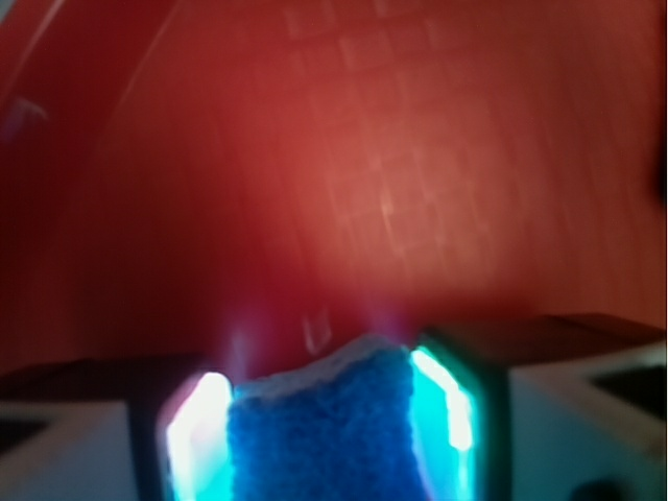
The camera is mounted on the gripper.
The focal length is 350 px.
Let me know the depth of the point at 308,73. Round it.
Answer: Depth: 7 cm.
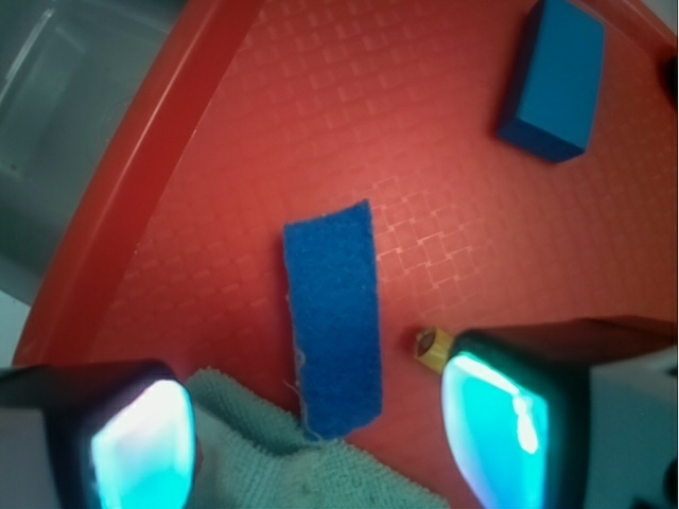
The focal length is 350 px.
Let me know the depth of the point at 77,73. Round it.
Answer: Depth: 14 cm.
